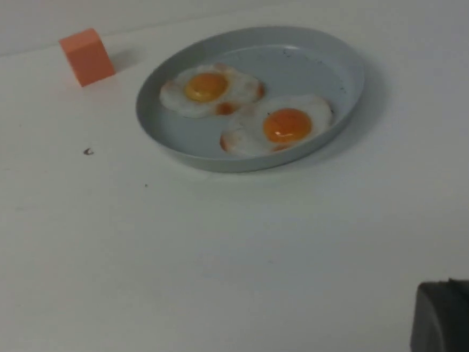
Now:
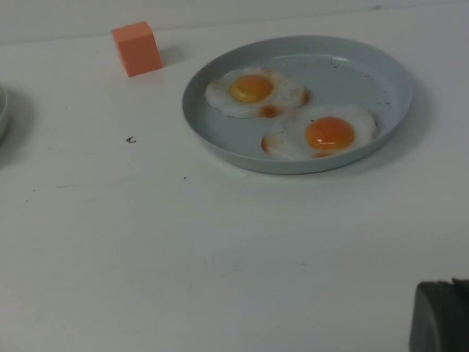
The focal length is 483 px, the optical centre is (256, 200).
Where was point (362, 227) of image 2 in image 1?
[326, 216]
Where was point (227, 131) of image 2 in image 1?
[185, 133]
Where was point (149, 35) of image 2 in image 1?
[97, 41]
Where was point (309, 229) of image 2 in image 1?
[273, 224]
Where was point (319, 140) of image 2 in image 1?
[277, 133]
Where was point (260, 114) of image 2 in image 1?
[217, 112]
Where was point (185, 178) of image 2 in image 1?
[146, 185]
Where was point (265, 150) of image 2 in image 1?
[224, 149]
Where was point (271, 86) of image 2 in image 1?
[226, 82]
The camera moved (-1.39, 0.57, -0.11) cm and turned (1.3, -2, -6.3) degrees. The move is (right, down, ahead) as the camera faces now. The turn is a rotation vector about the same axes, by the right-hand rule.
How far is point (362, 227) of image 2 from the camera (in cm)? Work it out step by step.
In image 1: (326, 216)
Lens distortion: small
Without the rotation = (326, 216) rotated by (-1.3, 2, 6.3) degrees = (341, 236)
Shift in x = 341 − 362 = -21 px
Pixels from centre = 341 − 256 = 85 px
Depth = (focal length × move right − pixels from centre × move ahead) ÷ shift = (483 × (-1.39) − 85 × (-0.11)) ÷ (-21) = (-671.37 − (-9.35)) ÷ (-21) = -662.02 ÷ (-21) = 31.5 cm
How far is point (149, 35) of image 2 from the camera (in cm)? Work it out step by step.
In image 1: (97, 41)
Lens distortion: small
Without the rotation = (97, 41) rotated by (-1.3, 2, 6.3) degrees = (134, 39)
Shift in x = 134 − 149 = -15 px
Pixels from centre = 134 − 256 = -122 px
Depth = (focal length × move right − pixels from centre × move ahead) ÷ shift = (483 × (-1.39) − (-122) × (-0.11)) ÷ (-15) = (-671.37 − 13.42) ÷ (-15) = -684.79 ÷ (-15) = 45.7 cm
